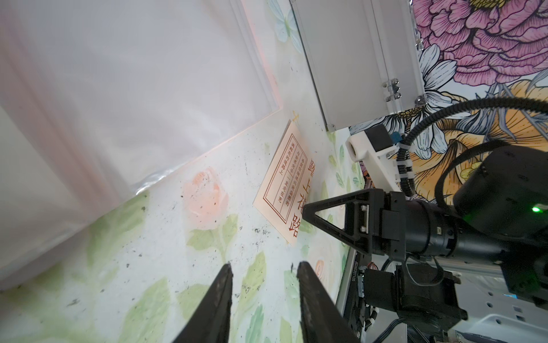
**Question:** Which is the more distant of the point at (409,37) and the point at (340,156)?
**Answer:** the point at (340,156)

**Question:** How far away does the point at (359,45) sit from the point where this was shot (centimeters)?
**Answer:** 32 centimetres

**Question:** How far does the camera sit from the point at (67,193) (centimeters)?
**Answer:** 10 centimetres

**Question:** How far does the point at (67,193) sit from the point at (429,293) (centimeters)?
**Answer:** 46 centimetres

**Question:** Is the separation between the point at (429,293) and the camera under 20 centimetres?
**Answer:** no

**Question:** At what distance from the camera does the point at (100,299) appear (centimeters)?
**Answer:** 11 centimetres

